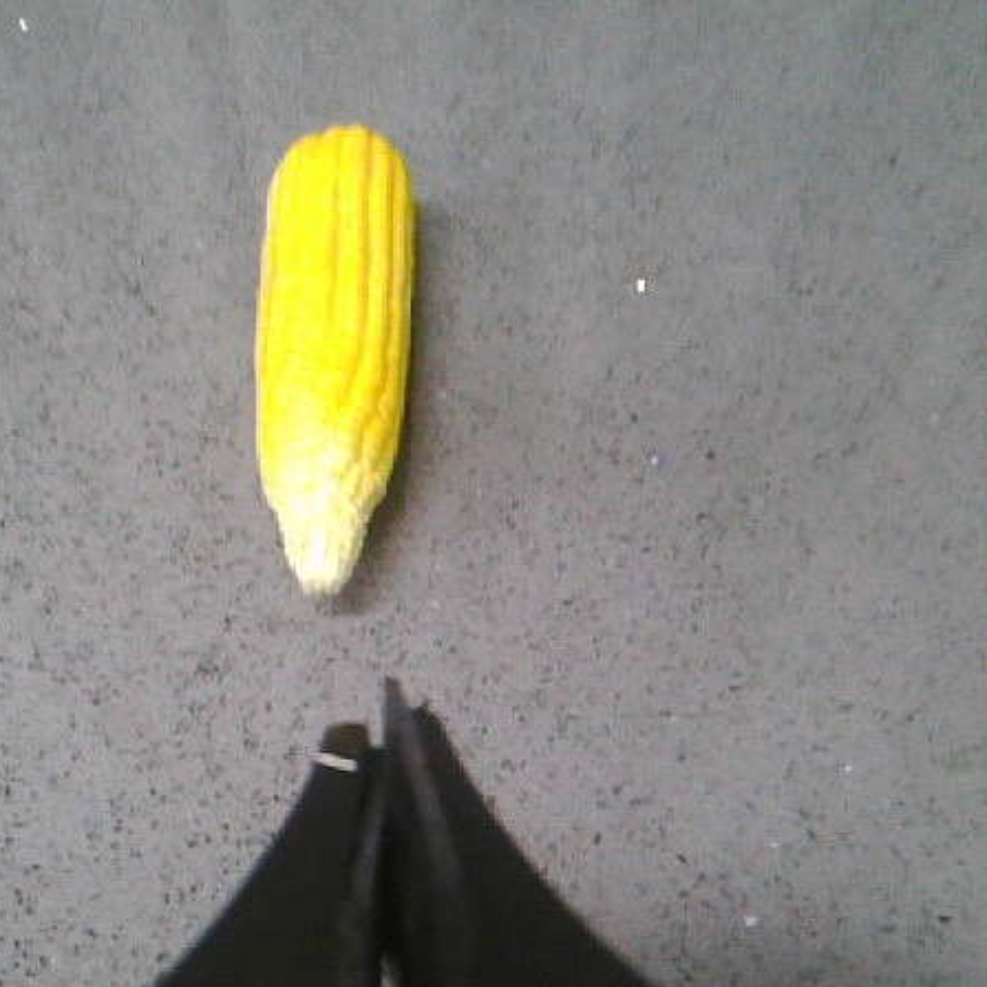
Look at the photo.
(1) whats the distance gripper tips -> the corn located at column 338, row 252
Roughly is fine.
Solution: The gap is 252 mm.
